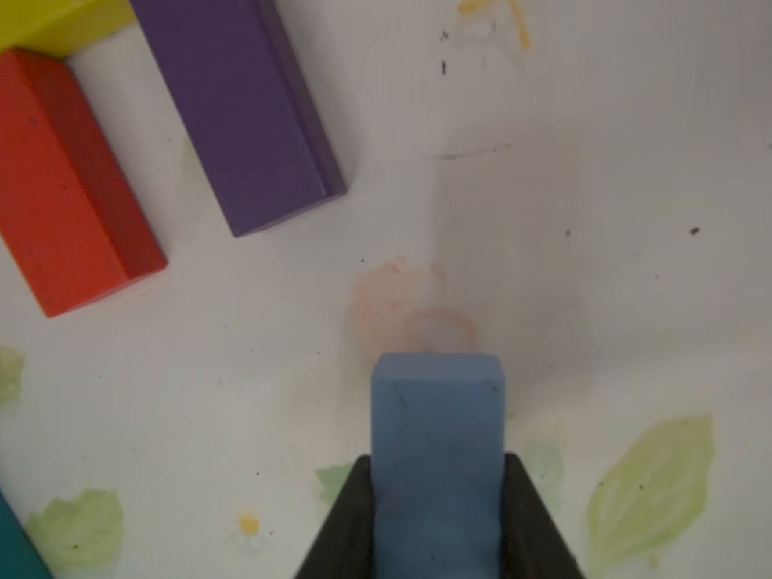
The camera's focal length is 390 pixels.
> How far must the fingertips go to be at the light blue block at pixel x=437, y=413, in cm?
About 2.6 centimetres.
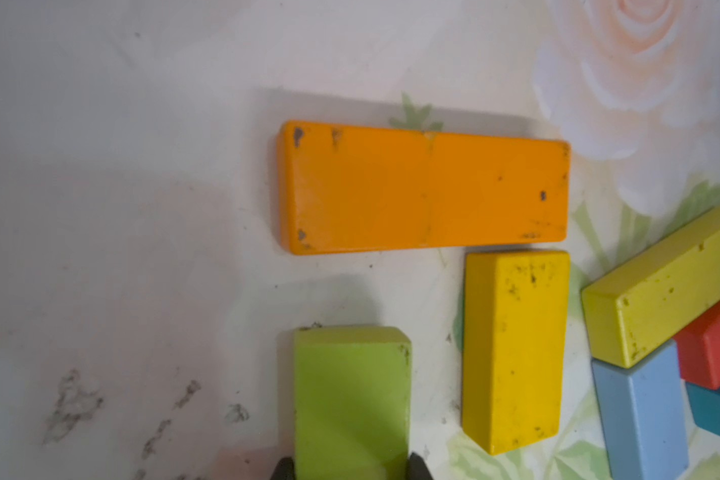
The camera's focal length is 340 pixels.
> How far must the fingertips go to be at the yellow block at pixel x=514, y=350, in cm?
About 6.0 centimetres.
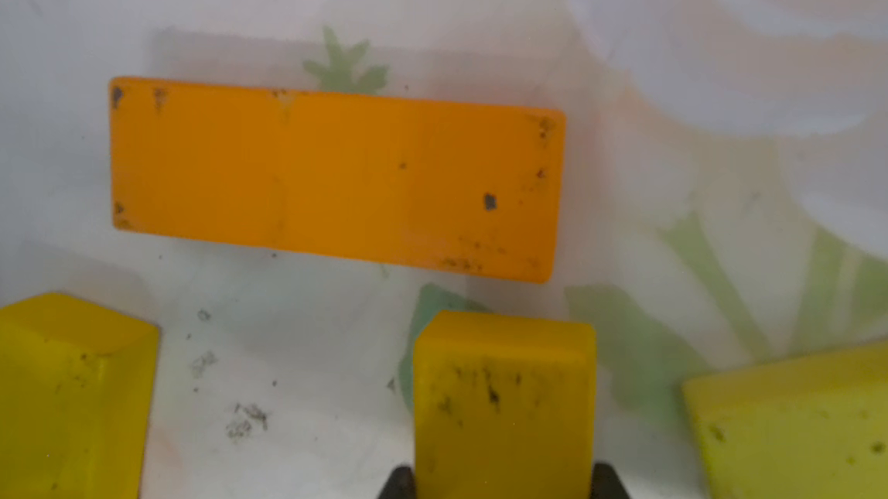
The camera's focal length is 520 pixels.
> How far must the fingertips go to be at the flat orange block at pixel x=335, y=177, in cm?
About 6.0 centimetres.
